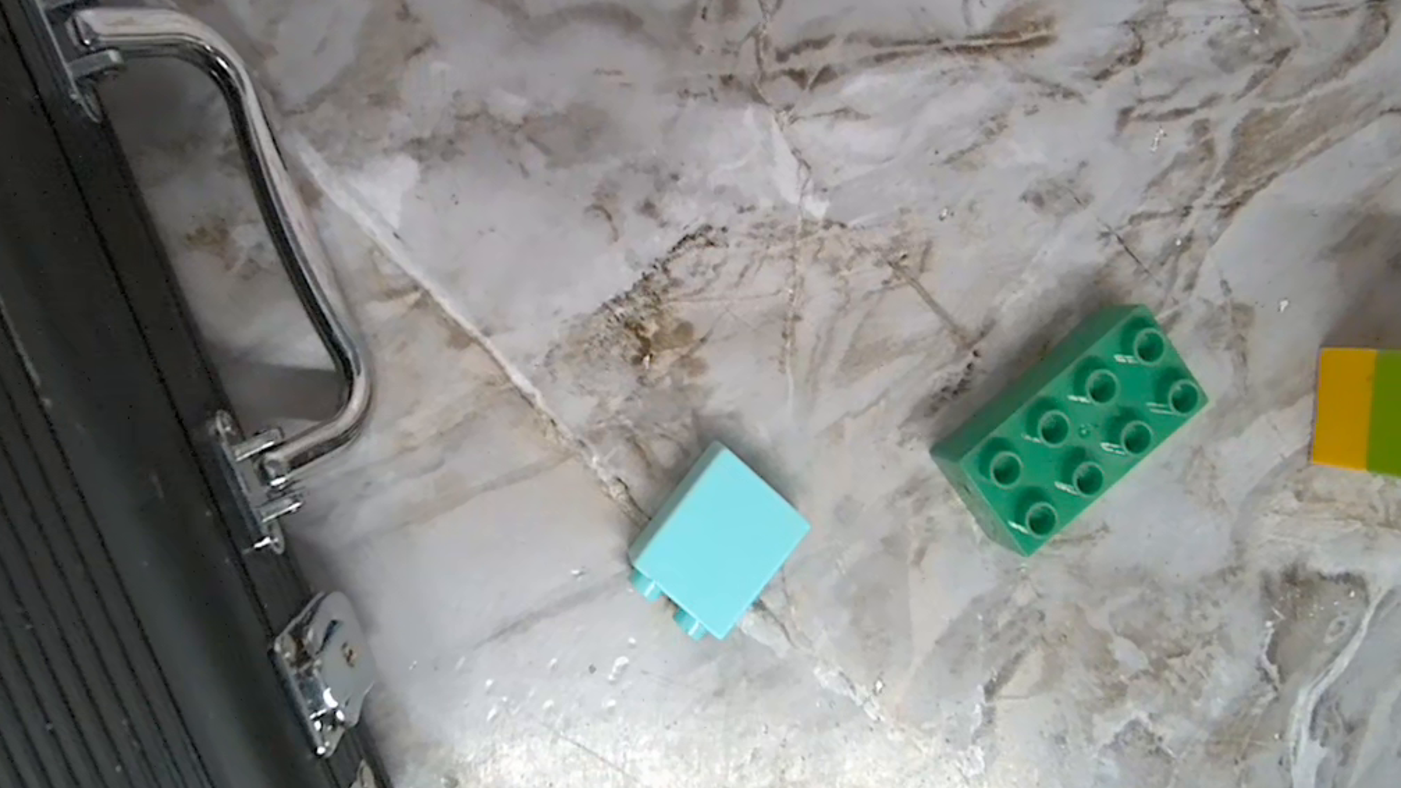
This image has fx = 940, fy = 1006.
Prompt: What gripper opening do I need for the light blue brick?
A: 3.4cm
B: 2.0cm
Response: A

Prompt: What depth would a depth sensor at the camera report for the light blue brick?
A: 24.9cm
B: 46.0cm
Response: A

